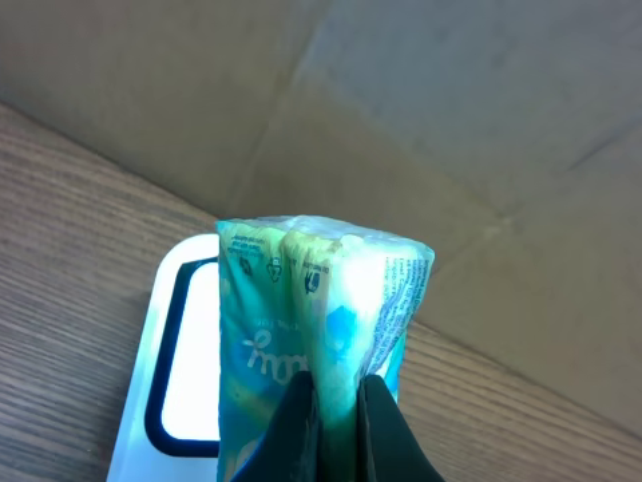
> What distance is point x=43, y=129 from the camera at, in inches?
11.4
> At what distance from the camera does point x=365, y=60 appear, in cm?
20.2
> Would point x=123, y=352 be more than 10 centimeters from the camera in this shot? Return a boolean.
true
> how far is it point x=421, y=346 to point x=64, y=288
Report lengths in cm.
23.5
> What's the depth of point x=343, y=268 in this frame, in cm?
8.1
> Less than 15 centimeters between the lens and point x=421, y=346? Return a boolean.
false
